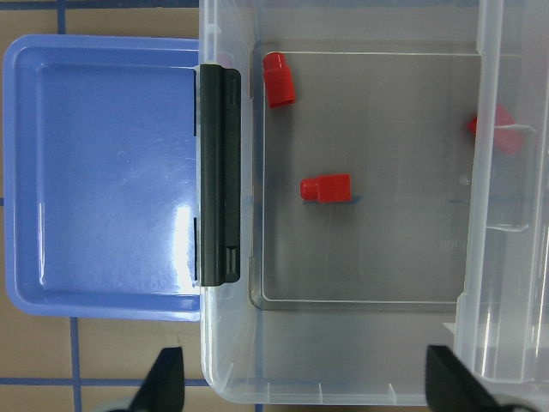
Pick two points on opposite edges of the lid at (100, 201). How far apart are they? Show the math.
True size ≈ 33.0 cm
Opposite edges: (100, 37), (101, 316)
Size in the image = √((101 - 100)² + (316 - 37)²) = 279 px
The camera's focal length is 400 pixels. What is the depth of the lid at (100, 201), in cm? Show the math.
Distance from the camera = focal length × true size / size in the image = 400 × 33.0 / 279 = 47.3 cm
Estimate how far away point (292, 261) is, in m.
0.500
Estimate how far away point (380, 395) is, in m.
0.334
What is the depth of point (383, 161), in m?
0.489
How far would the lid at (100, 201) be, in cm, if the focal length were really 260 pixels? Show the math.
Distance from the camera = focal length × true size / size in the image = 260 × 33.0 / 279 = 30.8 cm
